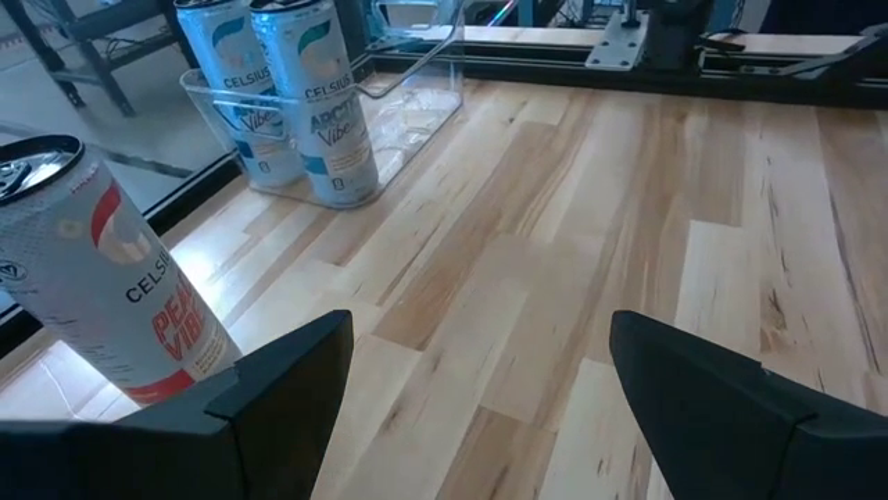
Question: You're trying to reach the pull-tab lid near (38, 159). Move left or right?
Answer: left

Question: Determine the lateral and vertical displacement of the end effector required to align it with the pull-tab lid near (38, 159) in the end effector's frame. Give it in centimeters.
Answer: left by 17.4 cm, then up by 3.0 cm

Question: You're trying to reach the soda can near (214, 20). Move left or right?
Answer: left

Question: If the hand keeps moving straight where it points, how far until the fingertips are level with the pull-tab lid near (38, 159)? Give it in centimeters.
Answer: about 8.3 cm

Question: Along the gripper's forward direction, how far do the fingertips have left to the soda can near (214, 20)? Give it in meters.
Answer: about 0.261 m

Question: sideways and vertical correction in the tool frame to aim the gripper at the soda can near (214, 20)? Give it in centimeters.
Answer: left by 17.9 cm, then up by 10.4 cm

